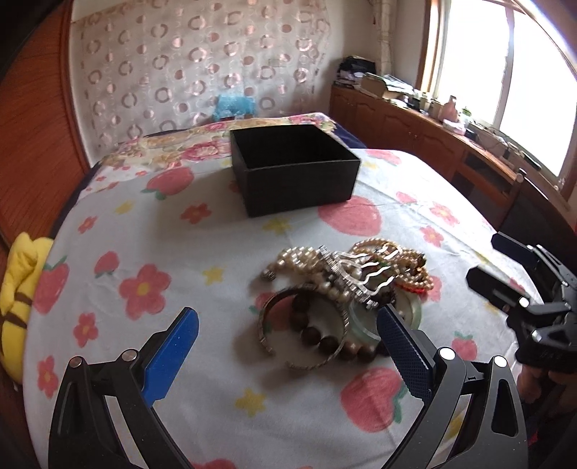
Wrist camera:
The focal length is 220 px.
### which one closer to camera, the spot at (355, 419) or the spot at (478, 257)? Reply in plain English.
The spot at (355, 419) is closer to the camera.

### Of the two, the spot at (421, 372) and the spot at (276, 151), which is closest to the camera? Reply in plain English.
The spot at (421, 372) is closer.

### Please compute the straight-line distance between the spot at (478, 257) and the spot at (253, 377). Use cm. A rough figure will do. Reply in plain English.
30 cm

### Based on this photo, what's the distance between the spot at (355, 419) and the spot at (428, 113)? Use cm. A rough figure will do. Reply in plain English.
~196 cm

### Work out which of the spot at (253, 377) and the spot at (135, 192) is closer to the camera. Reply in plain English.
That's the spot at (253, 377).

### The spot at (428, 113) is how far from the camera? Use cm. A rough figure will do. Reply in plain English.
127 cm from the camera.

### How far are the spot at (421, 372) and the spot at (276, 151) from each other? Use cm. A rough figure will do. Reply in plain English.
Close to 31 cm.

